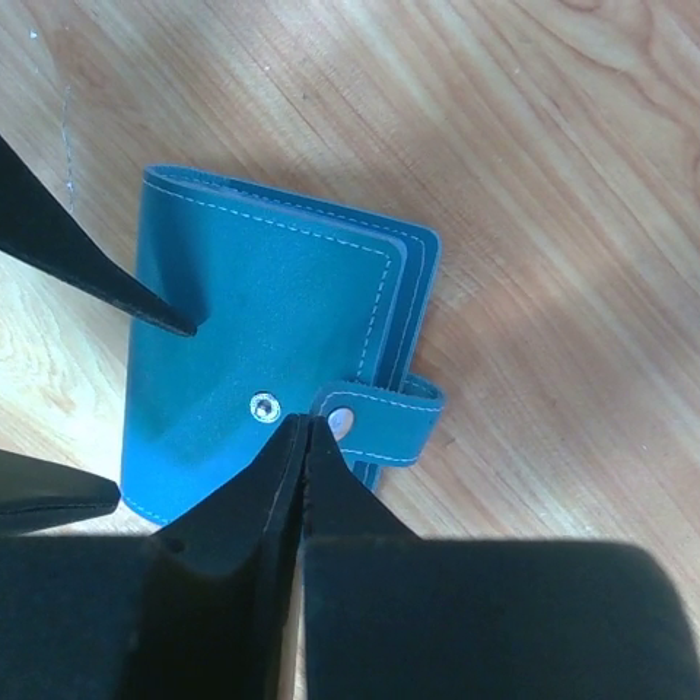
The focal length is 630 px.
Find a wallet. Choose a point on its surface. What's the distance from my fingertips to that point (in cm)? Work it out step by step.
Where the fingertips would meet: pixel (306, 429), depth ≈ 14.9 cm
Wallet: pixel (296, 273), depth ≈ 15.1 cm
Forward = object depth - fingertip depth = 15.1 - 14.9 = 0.2 cm
Right of the fingertips ≈ -0.2 cm
Down from the fingertips ≈ -3.7 cm
Distance = √(forward² + right² + down²) = √(0.2² + (-0.2)² + (-3.7)²) = 3.7 cm
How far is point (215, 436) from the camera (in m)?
0.174
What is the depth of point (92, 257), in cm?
12.3
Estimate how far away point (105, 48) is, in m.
0.165
